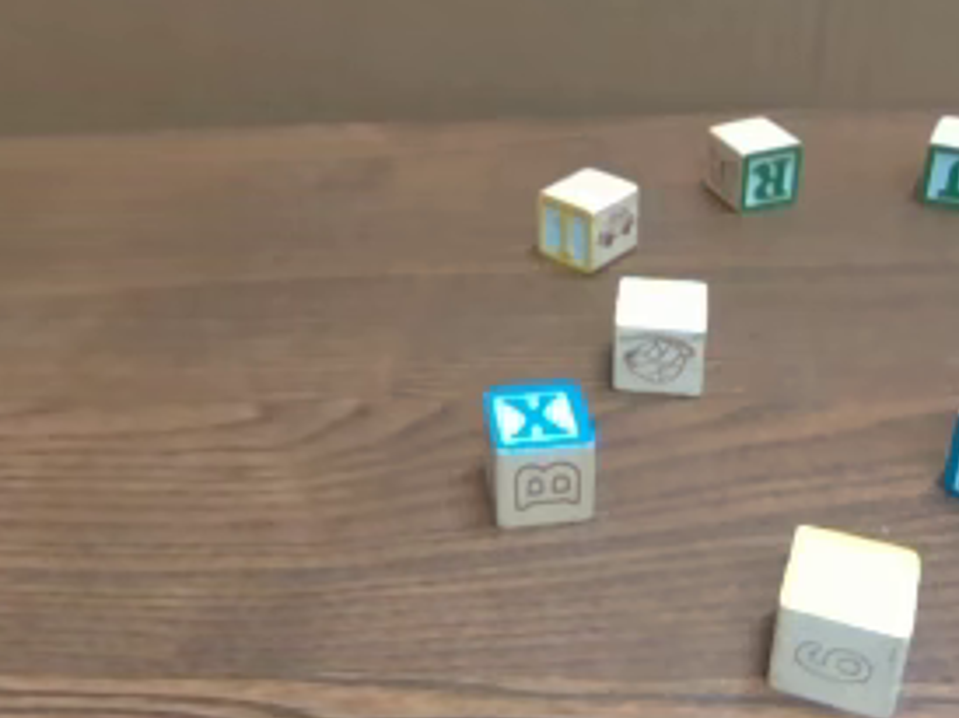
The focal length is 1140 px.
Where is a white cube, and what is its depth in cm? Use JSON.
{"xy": [659, 306], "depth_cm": 38.7}
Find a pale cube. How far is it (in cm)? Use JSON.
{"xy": [855, 576], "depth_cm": 27.8}
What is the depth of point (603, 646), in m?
0.30
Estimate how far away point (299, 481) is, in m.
0.37
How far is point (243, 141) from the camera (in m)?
0.61
